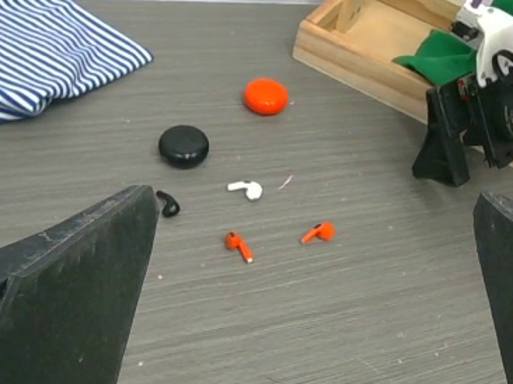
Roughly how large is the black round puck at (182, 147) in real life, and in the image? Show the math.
True size ≈ 4.6 cm
Endpoints: (159, 147), (208, 147)
Size in the image = 208 - 159 = 49 px
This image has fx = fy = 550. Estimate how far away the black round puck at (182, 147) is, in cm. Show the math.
Depth = focal length * true size / size in the image = 550 * 4.6 / 49 = 51.6 cm
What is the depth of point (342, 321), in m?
0.463
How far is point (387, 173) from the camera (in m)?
0.599
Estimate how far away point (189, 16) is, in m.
0.719
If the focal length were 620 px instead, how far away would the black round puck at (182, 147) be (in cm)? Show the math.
Depth = focal length * true size / size in the image = 620 * 4.6 / 49 = 58.2 cm
